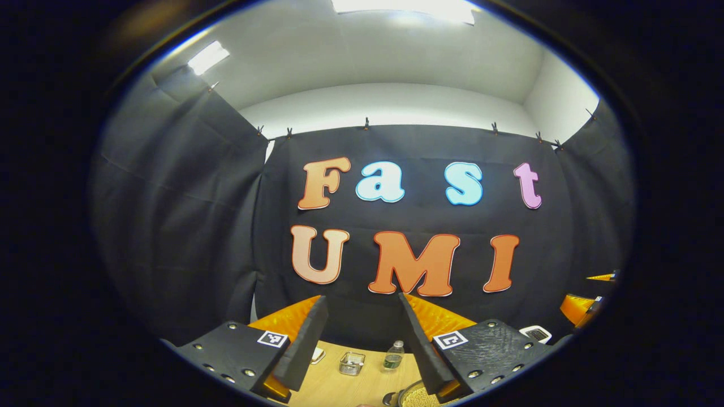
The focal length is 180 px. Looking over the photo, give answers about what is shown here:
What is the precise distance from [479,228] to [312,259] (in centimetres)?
79.2

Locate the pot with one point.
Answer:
(412, 395)

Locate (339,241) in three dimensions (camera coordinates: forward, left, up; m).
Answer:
(0.802, 0.099, -0.181)

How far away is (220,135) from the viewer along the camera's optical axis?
2.256ft

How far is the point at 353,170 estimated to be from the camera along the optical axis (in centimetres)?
85.8

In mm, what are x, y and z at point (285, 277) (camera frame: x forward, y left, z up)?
(888, 426, -457)

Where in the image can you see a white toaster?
(536, 333)

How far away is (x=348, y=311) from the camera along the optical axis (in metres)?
0.743

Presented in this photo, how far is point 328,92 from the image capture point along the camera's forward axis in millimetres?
1500

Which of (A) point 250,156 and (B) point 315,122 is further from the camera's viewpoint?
(B) point 315,122

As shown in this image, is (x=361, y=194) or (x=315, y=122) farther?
(x=315, y=122)

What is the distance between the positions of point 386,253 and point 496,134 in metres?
0.902

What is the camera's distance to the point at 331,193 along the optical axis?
864mm

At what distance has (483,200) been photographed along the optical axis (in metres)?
0.645

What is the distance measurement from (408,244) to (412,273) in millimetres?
144

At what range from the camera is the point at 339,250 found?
0.800m

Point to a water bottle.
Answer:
[391, 356]

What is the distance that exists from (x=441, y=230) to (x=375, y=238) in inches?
10.98

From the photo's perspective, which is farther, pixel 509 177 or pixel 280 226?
pixel 280 226

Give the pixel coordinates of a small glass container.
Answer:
(352, 363)

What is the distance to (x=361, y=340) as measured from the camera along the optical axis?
27.43 inches
